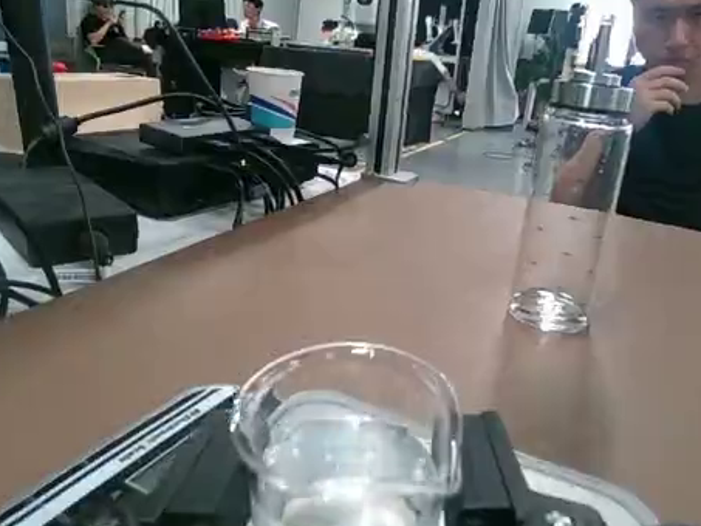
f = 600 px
**Question:** Estimate depth: the brown desk located at (x=698, y=378).
Options: 0.56 m | 0.36 m
**Answer:** 0.36 m

**Question:** Checking: how far is pixel (x=287, y=149) from my camera right now?
Options: 0.71 m | 0.16 m | 0.26 m | 0.43 m
**Answer:** 0.71 m

**Question:** Determine whether pixel (x=474, y=42) is positioned at a distance of less than 10 m from the camera.
Options: No | Yes
**Answer:** Yes

**Question:** Need depth of pixel (x=503, y=228) from the camera.
Options: 0.15 m | 0.64 m | 0.07 m | 0.31 m
**Answer:** 0.64 m

**Question:** Is distance camera to pixel (x=486, y=8) smaller than 3 m?
Options: No | Yes
**Answer:** No

**Question:** distance from the brown desk located at (x=698, y=378) to pixel (x=287, y=149)?
Options: 0.33 m | 0.50 m
**Answer:** 0.50 m

**Question:** What's the depth of pixel (x=594, y=416) in this frame?
Options: 0.68 m | 0.31 m | 1.49 m
**Answer:** 0.31 m

**Question:** In three-dimensional space, how far apart are pixel (x=503, y=228) and pixel (x=474, y=42)?
Options: 5.94 m | 13.46 m | 3.95 m | 8.94 m
**Answer:** 5.94 m

